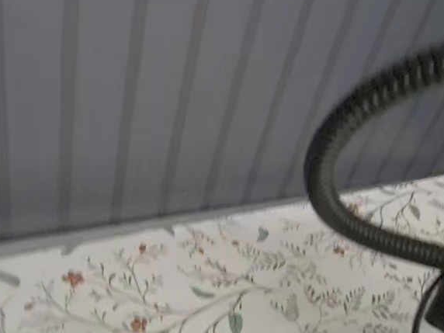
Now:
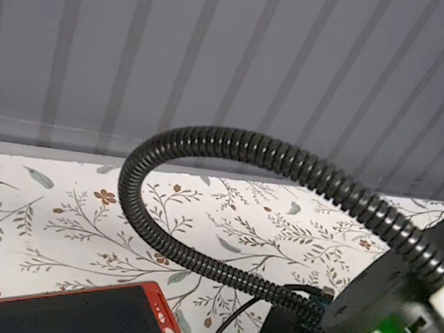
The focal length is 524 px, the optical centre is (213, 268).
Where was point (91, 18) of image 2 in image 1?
[21, 116]
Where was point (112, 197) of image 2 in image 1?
[80, 274]
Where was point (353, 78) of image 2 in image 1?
[291, 95]
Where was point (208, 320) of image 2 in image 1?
out of view
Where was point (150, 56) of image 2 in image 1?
[86, 133]
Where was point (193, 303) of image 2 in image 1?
out of view
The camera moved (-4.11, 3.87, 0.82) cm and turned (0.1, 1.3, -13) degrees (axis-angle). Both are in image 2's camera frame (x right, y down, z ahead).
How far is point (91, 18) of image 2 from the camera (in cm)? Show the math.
In image 1: (21, 116)
Lens distortion: small, but non-square pixels can throw off triangulation
Depth ≈ 43.1 cm
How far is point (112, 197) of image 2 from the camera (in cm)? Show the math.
In image 1: (80, 274)
Lens distortion: small, but non-square pixels can throw off triangulation
Depth ≈ 47.0 cm
